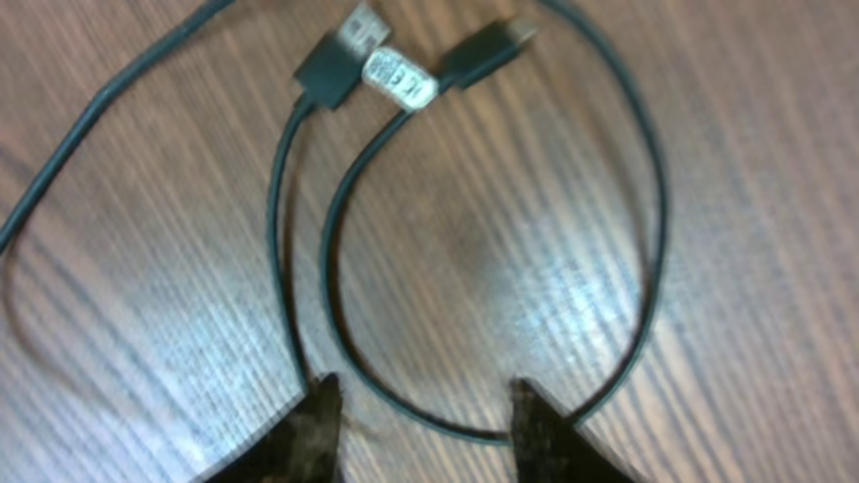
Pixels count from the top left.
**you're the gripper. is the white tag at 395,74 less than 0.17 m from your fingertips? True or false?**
true

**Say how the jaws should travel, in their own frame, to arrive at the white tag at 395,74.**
left by 0.010 m, then up by 0.060 m, then forward by 0.068 m

